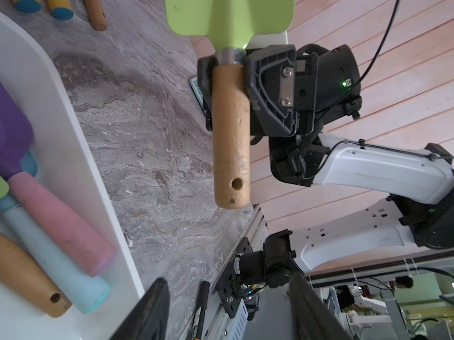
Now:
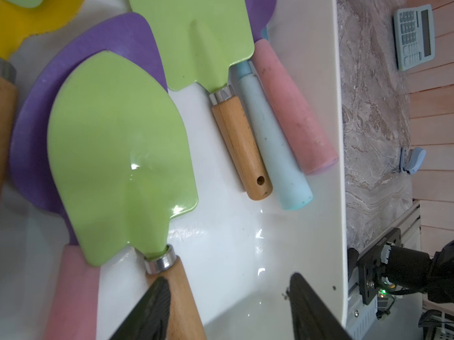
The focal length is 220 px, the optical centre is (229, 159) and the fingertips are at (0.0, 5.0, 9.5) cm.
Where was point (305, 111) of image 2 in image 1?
[72, 226]
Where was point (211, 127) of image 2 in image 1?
out of view
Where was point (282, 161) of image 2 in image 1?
[67, 274]
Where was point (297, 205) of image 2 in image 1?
[92, 307]
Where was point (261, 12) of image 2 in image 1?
[17, 145]
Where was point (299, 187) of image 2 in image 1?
[89, 290]
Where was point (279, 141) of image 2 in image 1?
[60, 257]
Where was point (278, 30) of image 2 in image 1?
[43, 152]
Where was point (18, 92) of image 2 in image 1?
out of view
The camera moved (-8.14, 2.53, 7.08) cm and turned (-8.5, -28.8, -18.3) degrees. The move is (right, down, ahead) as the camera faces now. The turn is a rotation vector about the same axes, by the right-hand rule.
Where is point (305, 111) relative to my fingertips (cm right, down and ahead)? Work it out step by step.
In image 1: (72, 226)
Lens distortion: small
Corrected for the turn = (72, 226) rotated by (8.5, 28.8, 18.3) degrees = (198, 156)
Shift in x = 198 − 305 = -107 px
Pixels from centre = 198 − 229 = -31 px
Depth = (focal length × move right − pixels from centre × move ahead) ÷ shift = (220 × (-8.14) − (-31) × 7.08) ÷ (-107) = (-1790.8 − (-219.48)) ÷ (-107) = -1571.32 ÷ (-107) = 14.7 cm
Right of the camera = (x − centre x) × depth ÷ focal length = (305 − 229) × 14.7 ÷ 220 = 5.1 cm
Down from the camera = (y − centre y) × depth ÷ focal length = (111 − 159) × 14.7 ÷ 220 = -3.2 cm
Offset = (right, down, depth) − fingertips = (5.1, -3.2, 14.7) − (0.0, 5.0, 9.5) = (5.1, -8.2, 5.2) cm
Between the fingers? no
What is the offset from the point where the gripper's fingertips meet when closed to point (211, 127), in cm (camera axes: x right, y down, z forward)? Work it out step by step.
In image 1: out of view, so can't triangulate
Depth by eye ≈ 16.8 cm
Right of the camera = (x − centre x) × depth ÷ focal length = (211 − 229) × 16.8 ÷ 220 = -1.4 cm
Down from the camera = (y − centre y) × depth ÷ focal length = (127 − 159) × 16.8 ÷ 220 = -2.4 cm
Offset = (right, down, depth) − fingertips = (-1.4, -2.4, 16.8) − (0.0, 5.0, 9.5) = (-1.4, -7.4, 7.3) cm
Between the fingers? no
